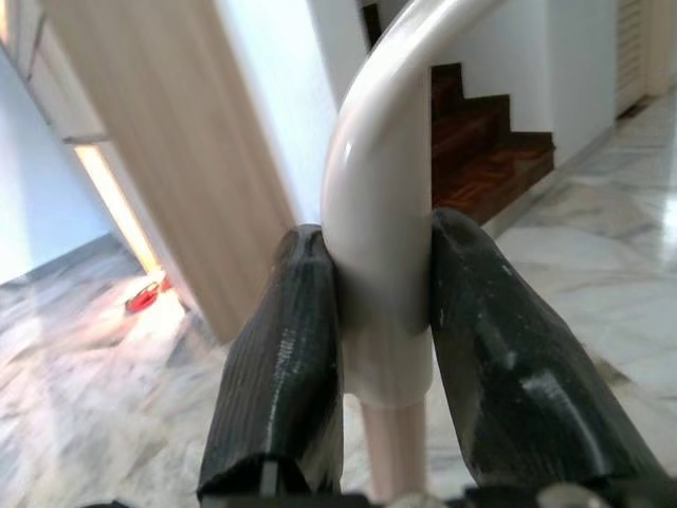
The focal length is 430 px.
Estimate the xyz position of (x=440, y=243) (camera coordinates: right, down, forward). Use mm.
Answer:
(19, -1, 81)

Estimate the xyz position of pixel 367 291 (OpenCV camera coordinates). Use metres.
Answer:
(0.006, 0.008, 0.081)

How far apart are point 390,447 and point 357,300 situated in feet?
0.169

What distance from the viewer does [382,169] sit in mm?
70

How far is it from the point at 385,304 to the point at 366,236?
1.6cm

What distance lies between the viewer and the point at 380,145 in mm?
68

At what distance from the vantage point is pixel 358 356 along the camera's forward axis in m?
0.092

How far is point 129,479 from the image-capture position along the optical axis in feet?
3.516

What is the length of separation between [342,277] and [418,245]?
15 millimetres

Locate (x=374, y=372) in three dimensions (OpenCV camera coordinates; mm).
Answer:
(8, 28, 94)

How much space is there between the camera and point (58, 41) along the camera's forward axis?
1015mm

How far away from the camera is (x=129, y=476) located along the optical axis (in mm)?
1081

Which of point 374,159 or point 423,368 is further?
point 423,368

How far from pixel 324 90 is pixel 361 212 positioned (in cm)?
103.7

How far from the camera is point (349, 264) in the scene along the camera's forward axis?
0.259 feet

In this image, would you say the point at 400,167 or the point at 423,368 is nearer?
the point at 400,167

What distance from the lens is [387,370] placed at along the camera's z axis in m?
0.094

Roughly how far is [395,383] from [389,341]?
0.046 ft

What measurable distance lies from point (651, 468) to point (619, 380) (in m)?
1.045

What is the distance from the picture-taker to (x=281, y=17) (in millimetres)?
1027
